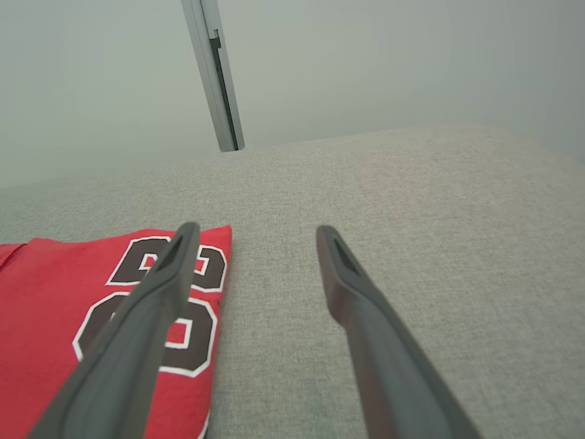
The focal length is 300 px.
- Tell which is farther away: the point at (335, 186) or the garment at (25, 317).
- The point at (335, 186).
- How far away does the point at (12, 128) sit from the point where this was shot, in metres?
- Roughly 0.646 m.
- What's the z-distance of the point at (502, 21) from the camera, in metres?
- Roughly 0.580 m.
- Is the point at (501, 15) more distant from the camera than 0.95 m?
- No.
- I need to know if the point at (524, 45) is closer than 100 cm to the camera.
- Yes.
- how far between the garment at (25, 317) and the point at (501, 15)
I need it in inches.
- Roughly 32.5 in.
